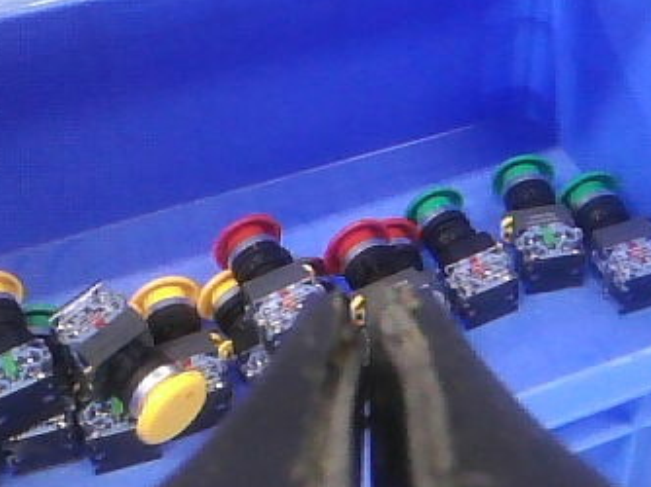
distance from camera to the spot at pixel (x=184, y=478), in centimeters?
Maybe 7.5 centimeters.

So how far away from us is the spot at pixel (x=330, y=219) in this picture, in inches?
Estimated at 23.0 inches.

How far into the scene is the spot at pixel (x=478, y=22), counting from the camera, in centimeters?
I'd say 57.5 centimeters.

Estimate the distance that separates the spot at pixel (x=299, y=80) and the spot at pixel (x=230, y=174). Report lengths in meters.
Somewhere around 0.076 meters.

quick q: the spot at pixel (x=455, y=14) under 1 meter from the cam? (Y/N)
Y

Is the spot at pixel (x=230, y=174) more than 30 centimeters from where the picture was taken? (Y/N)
Y

